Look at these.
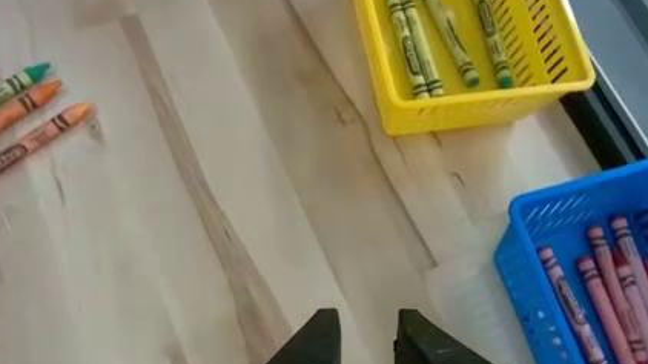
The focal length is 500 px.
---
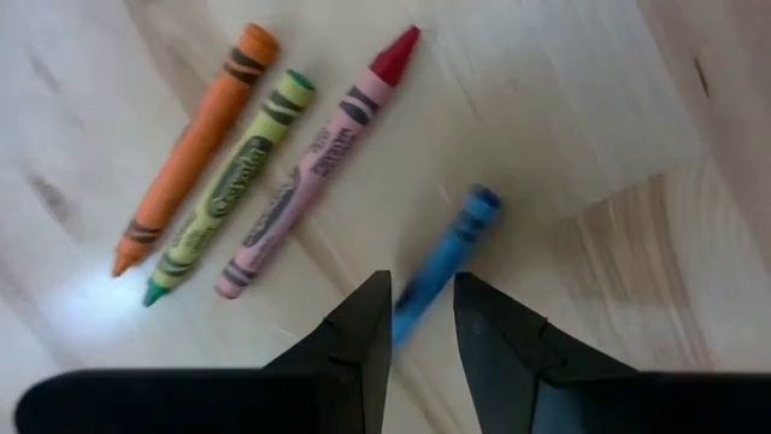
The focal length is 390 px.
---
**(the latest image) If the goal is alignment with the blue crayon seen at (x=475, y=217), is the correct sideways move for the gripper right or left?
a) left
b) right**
b

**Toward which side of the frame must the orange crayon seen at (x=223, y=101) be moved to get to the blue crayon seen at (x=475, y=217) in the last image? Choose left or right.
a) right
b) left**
a

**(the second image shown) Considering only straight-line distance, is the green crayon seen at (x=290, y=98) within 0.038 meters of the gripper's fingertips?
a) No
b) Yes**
a

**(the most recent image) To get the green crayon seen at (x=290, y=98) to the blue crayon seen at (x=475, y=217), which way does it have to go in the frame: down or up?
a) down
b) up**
a

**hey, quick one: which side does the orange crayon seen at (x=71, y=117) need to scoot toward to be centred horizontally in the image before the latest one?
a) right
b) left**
a

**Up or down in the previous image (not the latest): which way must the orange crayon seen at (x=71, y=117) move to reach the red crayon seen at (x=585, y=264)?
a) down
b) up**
a

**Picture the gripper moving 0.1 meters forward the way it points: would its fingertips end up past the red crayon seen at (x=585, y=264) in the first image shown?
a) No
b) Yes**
a

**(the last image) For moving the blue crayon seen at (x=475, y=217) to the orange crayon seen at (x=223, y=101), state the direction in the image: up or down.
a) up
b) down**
a

